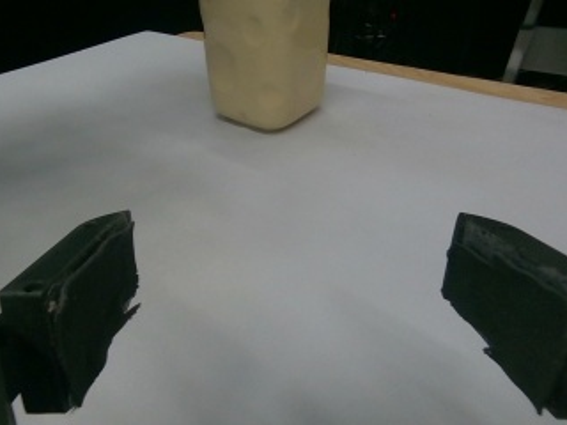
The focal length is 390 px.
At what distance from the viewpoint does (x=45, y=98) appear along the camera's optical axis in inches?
15.81

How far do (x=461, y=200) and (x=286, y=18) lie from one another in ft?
0.56

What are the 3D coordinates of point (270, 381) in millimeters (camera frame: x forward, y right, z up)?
(156, -6, -69)

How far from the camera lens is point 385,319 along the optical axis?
0.18 meters

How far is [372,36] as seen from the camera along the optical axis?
1755 mm

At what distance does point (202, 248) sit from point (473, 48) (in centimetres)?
161.5

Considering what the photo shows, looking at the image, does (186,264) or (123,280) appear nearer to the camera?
(123,280)

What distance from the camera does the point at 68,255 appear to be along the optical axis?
6.9 cm

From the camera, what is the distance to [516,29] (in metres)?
1.45

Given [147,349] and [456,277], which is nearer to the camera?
[456,277]

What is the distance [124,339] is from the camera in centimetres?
17.1

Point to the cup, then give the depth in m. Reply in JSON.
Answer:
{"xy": [266, 61], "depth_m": 0.281}

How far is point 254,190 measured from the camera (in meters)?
0.26

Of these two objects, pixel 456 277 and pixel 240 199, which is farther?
pixel 240 199

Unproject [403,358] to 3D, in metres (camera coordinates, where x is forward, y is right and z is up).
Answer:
(0.165, 0.049, -0.061)

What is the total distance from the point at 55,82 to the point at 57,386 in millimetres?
483

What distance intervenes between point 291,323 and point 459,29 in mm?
1646

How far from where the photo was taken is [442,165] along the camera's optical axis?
0.28 metres
